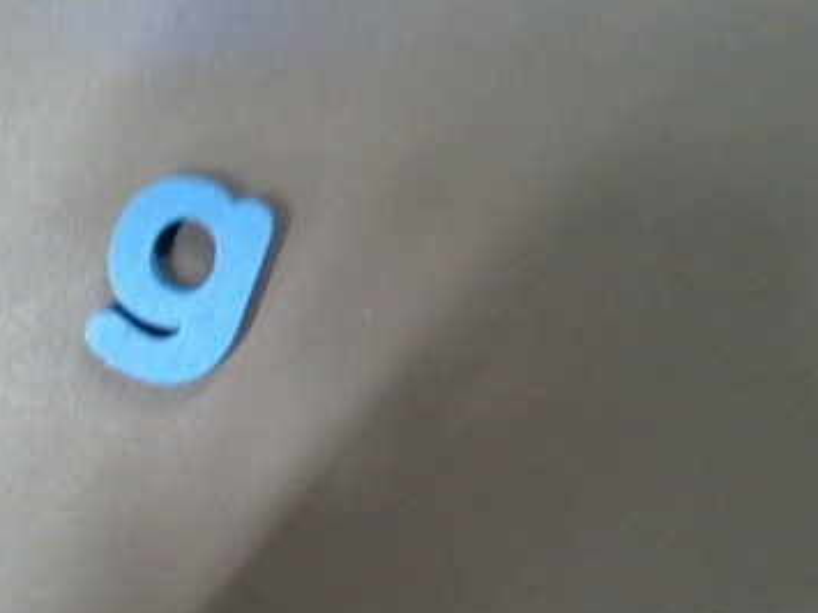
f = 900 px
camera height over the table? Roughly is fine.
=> The camera is at 15 cm.
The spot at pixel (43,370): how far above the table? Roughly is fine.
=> It's 0 cm up.
